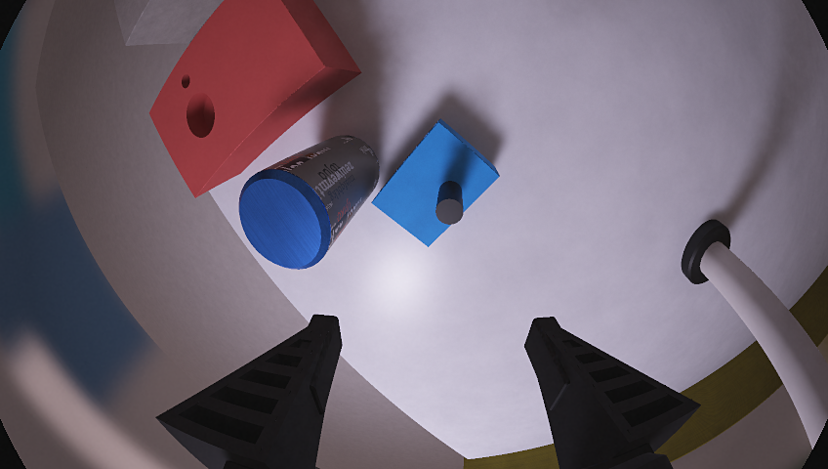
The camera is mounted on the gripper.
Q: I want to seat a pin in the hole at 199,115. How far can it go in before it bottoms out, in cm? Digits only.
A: 2.2
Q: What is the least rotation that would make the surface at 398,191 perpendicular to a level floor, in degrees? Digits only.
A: 90
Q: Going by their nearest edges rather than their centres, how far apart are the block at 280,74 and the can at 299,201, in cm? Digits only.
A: 3.4
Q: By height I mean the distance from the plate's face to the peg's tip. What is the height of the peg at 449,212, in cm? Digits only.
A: 4.0
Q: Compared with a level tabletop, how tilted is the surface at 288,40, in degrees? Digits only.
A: 0
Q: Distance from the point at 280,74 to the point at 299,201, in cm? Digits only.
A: 9.3
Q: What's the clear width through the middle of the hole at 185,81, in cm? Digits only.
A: 1.3
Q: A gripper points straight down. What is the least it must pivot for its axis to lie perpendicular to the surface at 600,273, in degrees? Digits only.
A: 0
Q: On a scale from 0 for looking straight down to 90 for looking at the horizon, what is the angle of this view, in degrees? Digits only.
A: 29
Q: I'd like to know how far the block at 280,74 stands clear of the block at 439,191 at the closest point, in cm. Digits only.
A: 7.9
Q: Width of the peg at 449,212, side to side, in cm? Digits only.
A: 1.9
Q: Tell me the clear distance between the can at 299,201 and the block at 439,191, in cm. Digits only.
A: 0.5
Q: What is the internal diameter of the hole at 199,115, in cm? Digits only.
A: 3.9
